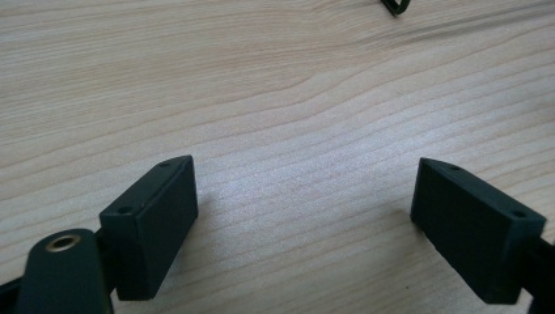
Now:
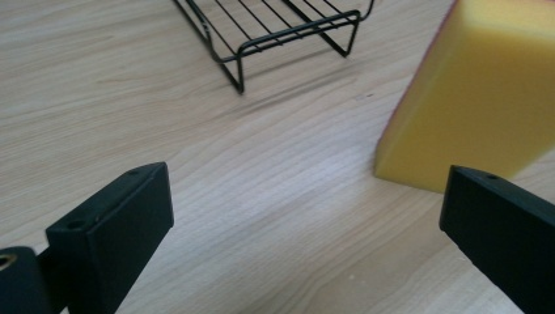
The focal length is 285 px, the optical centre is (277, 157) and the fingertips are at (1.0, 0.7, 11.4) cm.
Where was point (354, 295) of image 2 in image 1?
out of view
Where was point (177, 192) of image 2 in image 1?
[304, 134]
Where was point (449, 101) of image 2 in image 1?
out of view
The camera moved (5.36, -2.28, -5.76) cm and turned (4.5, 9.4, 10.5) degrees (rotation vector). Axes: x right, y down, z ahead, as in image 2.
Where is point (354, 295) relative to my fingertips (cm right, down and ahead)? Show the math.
Same point in image 1: out of view, so can't triangulate
Estimated depth ≈ 15.0 cm
Right of the camera = (x − centre x) × depth ÷ focal length = (354 − 277) × 15.0 ÷ 285 = 4.1 cm
Down from the camera = (y − centre y) × depth ÷ focal length = (295 − 157) × 15.0 ÷ 285 = 7.3 cm
Offset = (right, down, depth) − fingertips = (4.1, 7.3, 15.0) − (1.0, 0.7, 11.4) = (3.1, 6.6, 3.6) cm
Between the fingers? no
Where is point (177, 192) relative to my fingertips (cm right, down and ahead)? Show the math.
Same point in image 1: (304, 134)
Lens distortion: small
Corrected for the turn = (304, 134) rotated by (-4.5, -9.4, -10.5) degrees = (255, 156)
Shift in x = 255 − 177 = 78 px
Pixels from centre = 255 − 277 = -22 px
Depth = (focal length × move right − pixels from centre × move ahead) ÷ shift = (285 × 5.36 − (-22) × (-5.76)) ÷ 78 = (1527.6 − 126.72) ÷ 78 = 1400.88 ÷ 78 = 18.0 cm
Right of the camera = (x − centre x) × depth ÷ focal length = (177 − 277) × 18.0 ÷ 285 = -6.3 cm
Down from the camera = (y − centre y) × depth ÷ focal length = (192 − 157) × 18.0 ÷ 285 = 2.2 cm
Offset = (right, down, depth) − fingertips = (-6.3, 2.2, 18.0) − (1.0, 0.7, 11.4) = (-7.3, 1.5, 6.6) cm
Between the fingers? no
